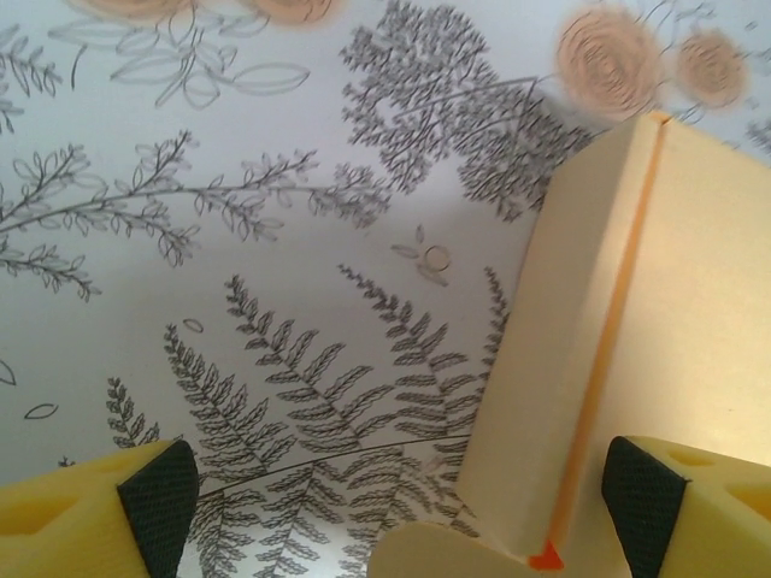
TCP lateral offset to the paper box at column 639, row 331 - 5.3 cm right
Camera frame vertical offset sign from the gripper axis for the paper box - Up
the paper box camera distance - 10.3 cm
